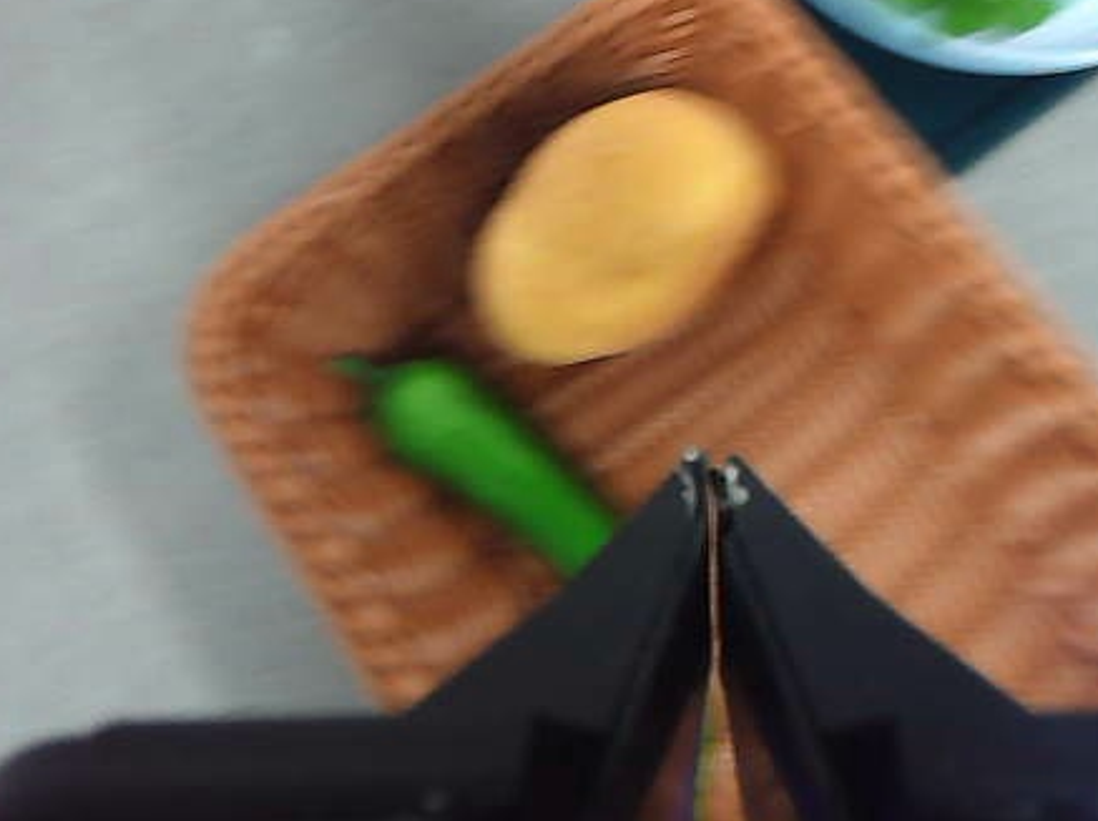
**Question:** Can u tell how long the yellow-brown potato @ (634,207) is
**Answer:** I'd say 10 cm.

